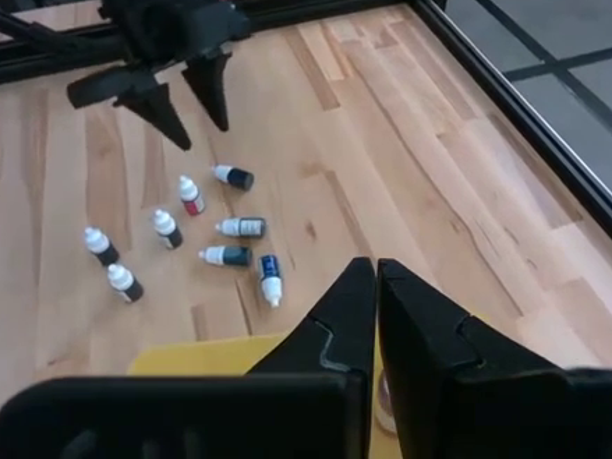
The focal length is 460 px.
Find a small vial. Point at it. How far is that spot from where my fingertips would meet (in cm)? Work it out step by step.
Where the fingertips would meet: pixel (382, 282), depth ≈ 10.9 cm
Small vial: pixel (250, 226), depth ≈ 43.9 cm
Ahead = object depth - fingertip depth = 43.9 - 10.9 = 33.0 cm
Right of the fingertips ≈ -9.6 cm
Down from the fingertips ≈ 0.3 cm
Total distance = sqrt(ahead^2 + right^2 + down^2) = sqrt(33.0^2 + (-9.6)^2 + 0.3^2) = 34.4 cm
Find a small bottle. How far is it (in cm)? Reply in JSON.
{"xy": [163, 222], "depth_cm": 42.0}
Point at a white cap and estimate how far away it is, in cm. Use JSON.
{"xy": [120, 276], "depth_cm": 38.5}
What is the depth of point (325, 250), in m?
0.442
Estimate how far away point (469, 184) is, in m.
0.492
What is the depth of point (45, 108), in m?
0.576
